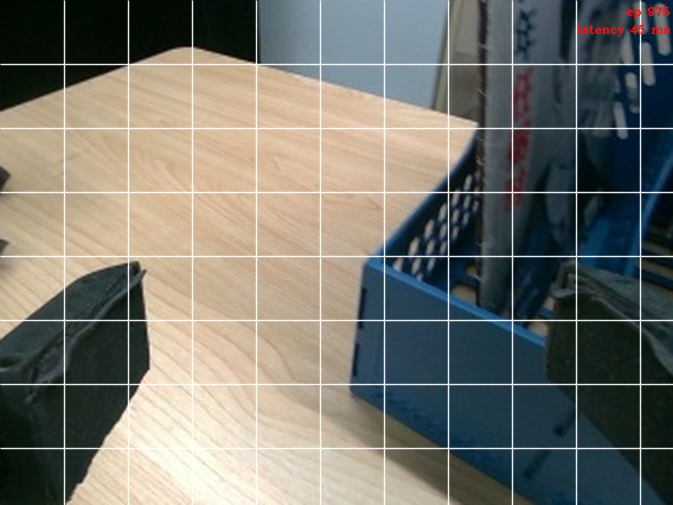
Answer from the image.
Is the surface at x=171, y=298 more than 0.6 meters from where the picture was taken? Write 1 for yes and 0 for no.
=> 0
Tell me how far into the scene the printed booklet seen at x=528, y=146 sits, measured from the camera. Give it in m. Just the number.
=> 0.193
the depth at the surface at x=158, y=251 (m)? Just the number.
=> 0.312
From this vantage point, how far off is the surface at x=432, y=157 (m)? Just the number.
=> 0.418
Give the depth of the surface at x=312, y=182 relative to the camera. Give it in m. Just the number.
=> 0.381
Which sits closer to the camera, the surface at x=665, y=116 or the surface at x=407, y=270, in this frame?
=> surface at x=407, y=270
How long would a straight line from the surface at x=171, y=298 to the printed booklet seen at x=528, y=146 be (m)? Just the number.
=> 0.212
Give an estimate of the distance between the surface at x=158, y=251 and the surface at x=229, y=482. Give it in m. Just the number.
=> 0.169
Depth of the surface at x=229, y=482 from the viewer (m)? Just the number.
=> 0.201
